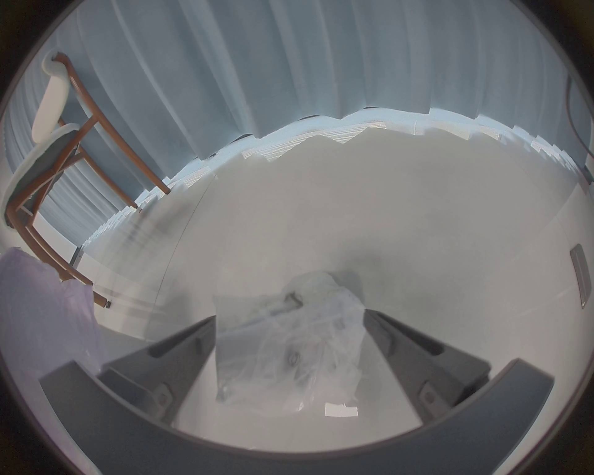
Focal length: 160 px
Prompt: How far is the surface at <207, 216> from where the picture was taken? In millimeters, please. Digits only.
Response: 304

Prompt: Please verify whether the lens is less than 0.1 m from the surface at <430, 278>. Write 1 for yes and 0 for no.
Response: 0

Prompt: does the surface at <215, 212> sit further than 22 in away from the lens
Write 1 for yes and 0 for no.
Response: 0

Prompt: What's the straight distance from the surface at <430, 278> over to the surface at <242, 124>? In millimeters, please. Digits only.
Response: 554

